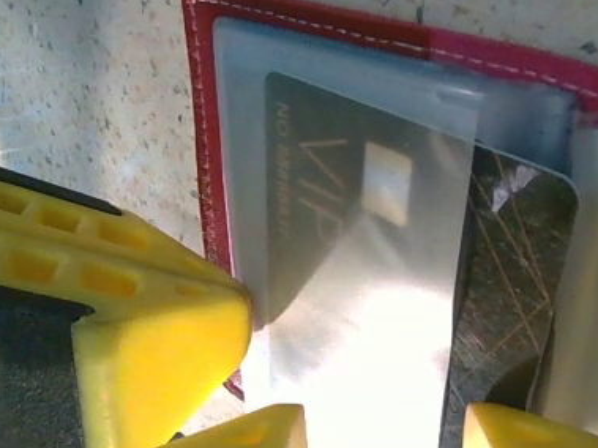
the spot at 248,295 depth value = 0.132 meters
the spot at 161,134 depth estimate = 0.166 meters
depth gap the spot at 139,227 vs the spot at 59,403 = 0.037 meters
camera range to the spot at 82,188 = 0.230 meters
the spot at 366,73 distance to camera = 0.088 meters
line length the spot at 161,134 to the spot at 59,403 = 0.084 meters
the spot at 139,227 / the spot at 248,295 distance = 0.028 meters
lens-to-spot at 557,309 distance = 0.076 meters
